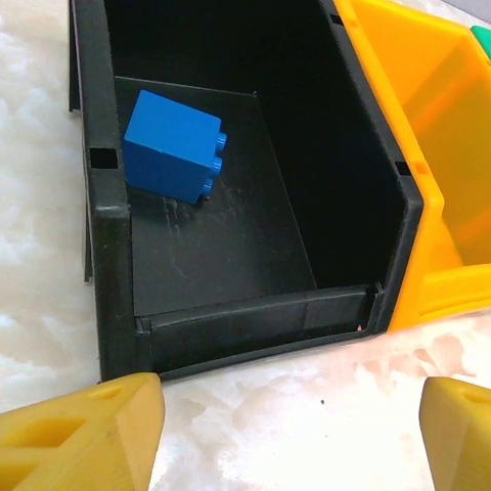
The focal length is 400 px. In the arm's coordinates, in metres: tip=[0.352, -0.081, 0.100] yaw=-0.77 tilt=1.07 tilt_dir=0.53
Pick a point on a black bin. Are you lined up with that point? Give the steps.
Black bin: at (110, 257)
Going straight down, the gripper lands at: (194, 436)
Gap right in the picture ≈ -0.046 m
Gap up in the picture ≈ 0.035 m
Picture right, in the arm's axes = (cos(yaw), sin(yaw)) = (cos(-0.77), sin(-0.77)) = (0.718, -0.696)
Picture up, in the arm's axes = (-sin(yaw), cos(yaw)) = (0.696, 0.718)
Move = gap right * picture right + gap up * picture up = -0.046 * (0.718, -0.696) + 0.035 * (0.696, 0.718) = (-0.009, 0.057) m
Goal = tip + move = (0.352, -0.081) + (-0.009, 0.057) = (0.343, -0.024) m
Distance to move = sqrt((-0.009)^2 + 0.057^2) = 0.058 m
Lined up (within 0.02 m)? 0.058 >= 0.02, so no
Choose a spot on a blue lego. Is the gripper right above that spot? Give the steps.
Blue lego: at (174, 148)
Going straight down, the gripper lands at: (194, 436)
Gap right in the picture ≈ -0.034 m
Gap up in the picture ≈ 0.109 m
Picture right, in the arm's axes = (cos(yaw), sin(yaw)) = (cos(-0.77), sin(-0.77)) = (0.718, -0.696)
Picture up, in the arm's axes = (-sin(yaw), cos(yaw)) = (0.696, 0.718)
Move = gap right * picture right + gap up * picture up = -0.034 * (0.718, -0.696) + 0.109 * (0.696, 0.718) = (0.051, 0.102) m
Goal = tip + move = (0.352, -0.081) + (0.051, 0.102) = (0.403, 0.021) m
Distance to move = sqrt(0.051^2 + 0.102^2) = 0.114 m
Lined up (within 0.02 m)? 0.114 >= 0.02, so no
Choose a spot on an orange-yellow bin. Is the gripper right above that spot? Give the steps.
Orange-yellow bin: at (459, 206)
Going straight down, the gripper lands at: (194, 436)
Gap right in the picture ≈ 0.154 m
Gap up in the picture ≈ 0.150 m
Picture right, in the arm's axes = (cos(yaw), sin(yaw)) = (cos(-0.77), sin(-0.77)) = (0.718, -0.696)
Picture up, in the arm's axes = (-sin(yaw), cos(yaw)) = (0.696, 0.718)
Move = gap right * picture right + gap up * picture up = 0.154 * (0.718, -0.696) + 0.150 * (0.696, 0.718) = (0.215, 0.001) m
Goal = tip + move = (0.352, -0.081) + (0.215, 0.001) = (0.567, -0.080) m
Distance to move = sqrt(0.215^2 + 0.001^2) = 0.215 m
Lined up (within 0.02 m)? 0.215 >= 0.02, so no
